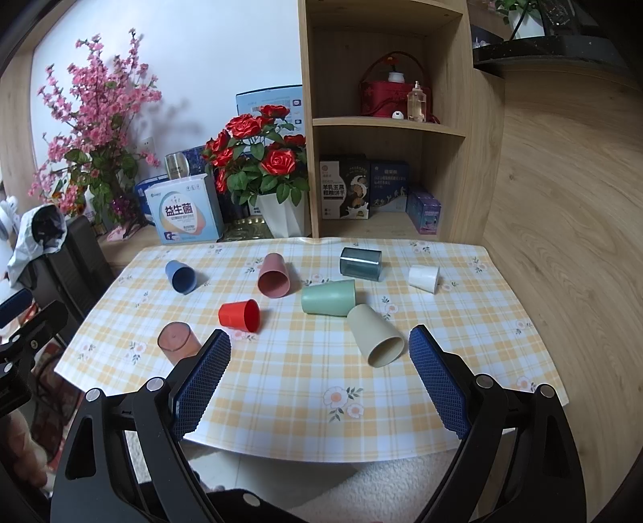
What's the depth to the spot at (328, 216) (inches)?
34.7 inches
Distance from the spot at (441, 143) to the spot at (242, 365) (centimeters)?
80.4 centimeters
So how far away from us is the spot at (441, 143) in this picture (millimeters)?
643 millimeters
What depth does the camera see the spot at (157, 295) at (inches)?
21.9 inches
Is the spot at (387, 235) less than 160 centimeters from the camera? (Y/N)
Y
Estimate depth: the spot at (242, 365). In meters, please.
0.397 meters
